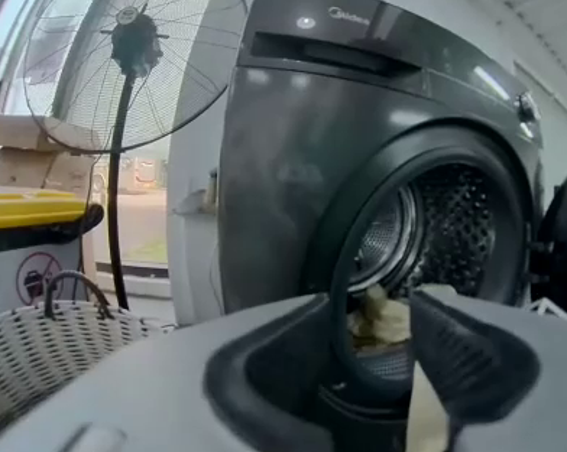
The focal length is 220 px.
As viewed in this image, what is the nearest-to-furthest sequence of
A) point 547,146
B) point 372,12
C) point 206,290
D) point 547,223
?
1. point 372,12
2. point 547,223
3. point 206,290
4. point 547,146

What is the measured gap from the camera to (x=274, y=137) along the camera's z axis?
0.614ft

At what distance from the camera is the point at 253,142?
0.19 meters

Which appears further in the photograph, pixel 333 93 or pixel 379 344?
pixel 379 344

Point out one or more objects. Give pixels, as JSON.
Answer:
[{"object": "standing fan", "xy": [136, 38]}]

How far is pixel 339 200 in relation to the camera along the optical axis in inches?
7.77

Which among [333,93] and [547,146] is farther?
[547,146]

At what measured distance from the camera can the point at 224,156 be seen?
19.0cm

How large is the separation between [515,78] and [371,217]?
0.42 meters

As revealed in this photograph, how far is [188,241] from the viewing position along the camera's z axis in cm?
75.7

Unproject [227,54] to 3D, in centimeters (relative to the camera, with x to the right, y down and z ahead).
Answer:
(-30.0, -73.1, 82.5)

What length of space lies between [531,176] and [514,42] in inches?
105.55

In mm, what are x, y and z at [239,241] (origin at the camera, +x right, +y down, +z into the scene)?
(-39, 14, 203)

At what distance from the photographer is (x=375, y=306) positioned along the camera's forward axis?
41.3 cm

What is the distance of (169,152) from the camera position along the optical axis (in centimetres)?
87.9

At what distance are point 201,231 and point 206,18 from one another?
95.4cm

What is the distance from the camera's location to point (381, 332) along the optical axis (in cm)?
37.4

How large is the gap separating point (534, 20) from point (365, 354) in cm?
333.7
